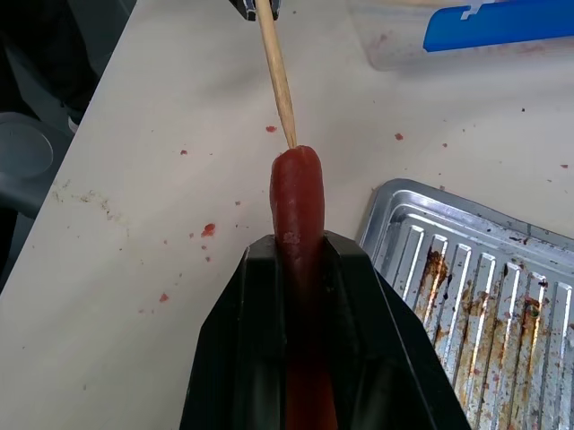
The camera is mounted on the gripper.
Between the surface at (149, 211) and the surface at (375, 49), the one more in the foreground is the surface at (149, 211).
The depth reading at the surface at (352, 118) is 21.4 cm.
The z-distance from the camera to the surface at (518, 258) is 18.3 cm.
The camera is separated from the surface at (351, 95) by 22.1 cm.
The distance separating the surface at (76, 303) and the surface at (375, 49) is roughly 23.2 cm.
